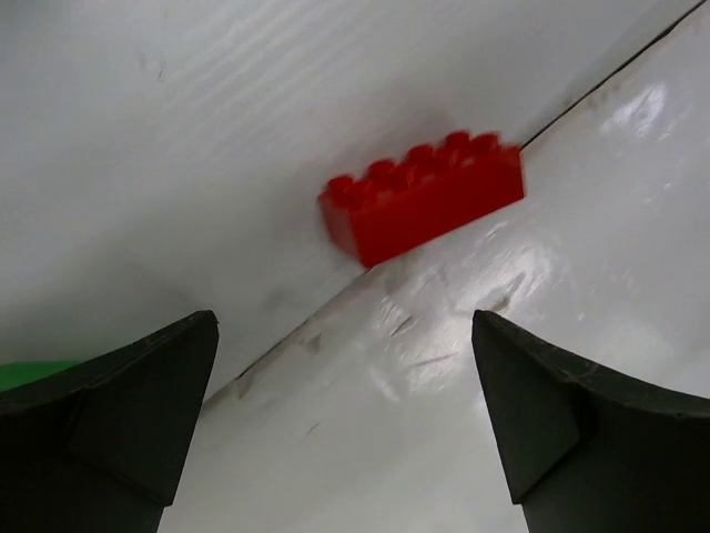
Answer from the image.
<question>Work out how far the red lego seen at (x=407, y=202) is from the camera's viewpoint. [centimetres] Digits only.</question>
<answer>13.5</answer>
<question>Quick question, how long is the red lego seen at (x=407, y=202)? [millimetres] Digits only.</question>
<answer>69</answer>
